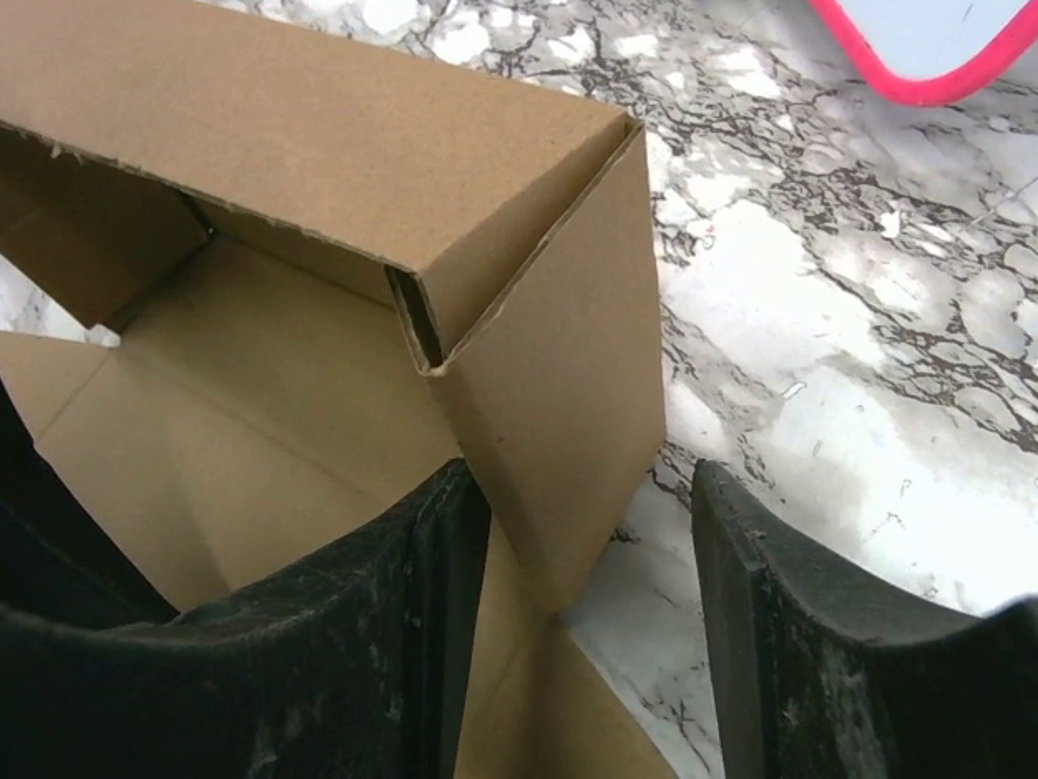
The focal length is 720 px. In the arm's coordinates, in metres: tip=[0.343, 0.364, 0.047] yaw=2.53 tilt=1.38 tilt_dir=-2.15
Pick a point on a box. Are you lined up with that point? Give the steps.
Box: pixel (342, 221)
Where the gripper would land if it went straight down: (588, 476)
Offset right in the picture ≈ -0.017 m
Offset up in the picture ≈ 0.007 m
Picture right, in the arm's axes = (cos(yaw), sin(yaw)) = (cos(2.53), sin(2.53)) = (-0.819, 0.574)
Picture up, in the arm's axes = (-sin(yaw), cos(yaw)) = (-0.574, -0.819)
Move = offset right × picture right + offset up × picture up = -0.017 × (-0.819, 0.574) + 0.007 × (-0.574, -0.819) = (0.010, -0.015) m
Target = tip + move = (0.343, 0.364) + (0.010, -0.015) = (0.353, 0.349) m
Distance to move = √(0.010² + (-0.015)²) = 0.018 m
Lined up (within 0.02 m)? 0.018 < 0.02, so yes
